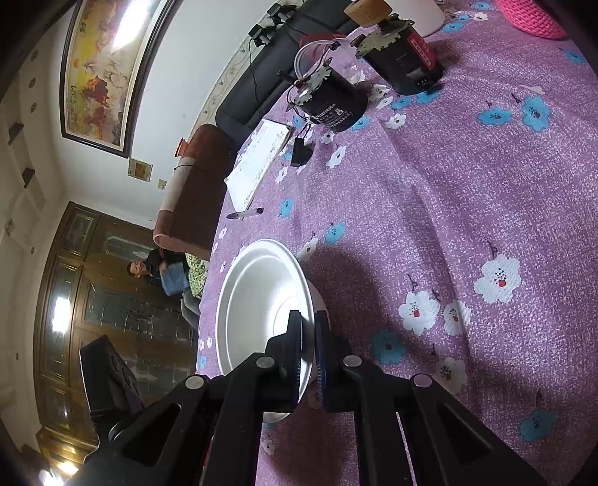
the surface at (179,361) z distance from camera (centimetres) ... 254.9
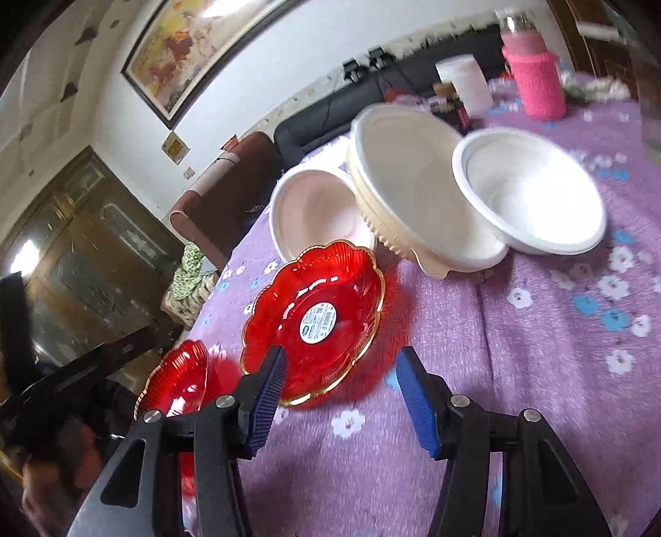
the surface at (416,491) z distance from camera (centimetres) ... 10.4
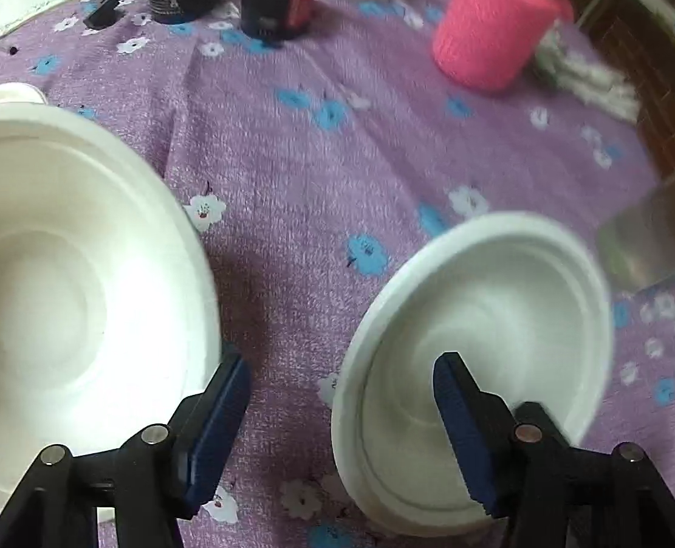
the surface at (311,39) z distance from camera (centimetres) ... 25.2
